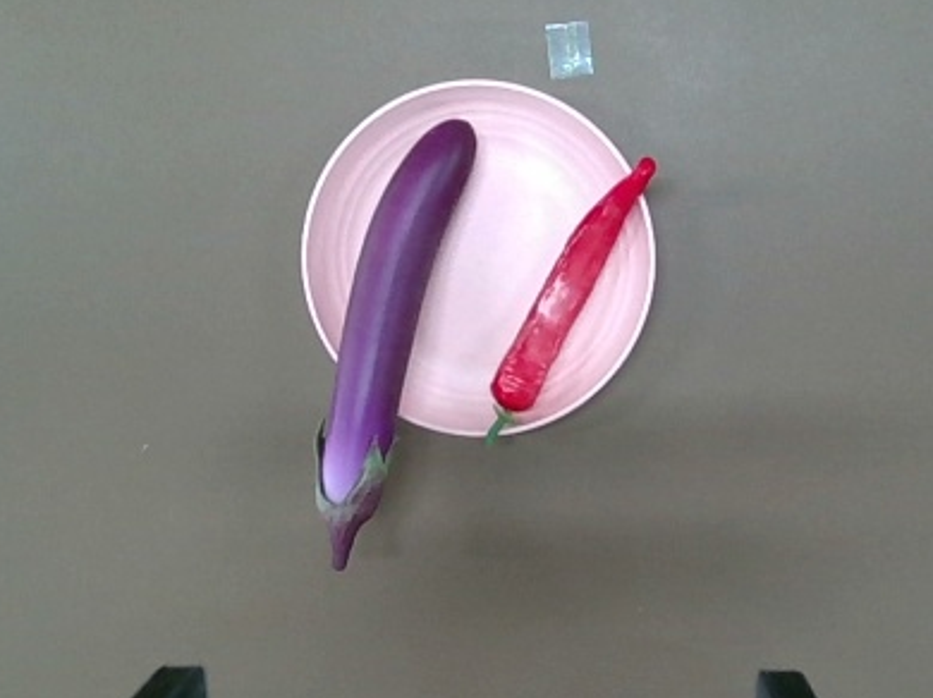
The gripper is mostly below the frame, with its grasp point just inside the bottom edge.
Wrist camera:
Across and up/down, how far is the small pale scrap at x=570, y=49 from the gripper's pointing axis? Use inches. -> right: 1.0 and up: 7.6
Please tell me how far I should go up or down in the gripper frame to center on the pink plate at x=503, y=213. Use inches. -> up: 4.0
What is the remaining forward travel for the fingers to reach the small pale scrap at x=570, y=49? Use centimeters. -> 36.8
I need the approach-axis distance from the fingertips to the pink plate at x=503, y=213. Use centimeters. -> 36.7
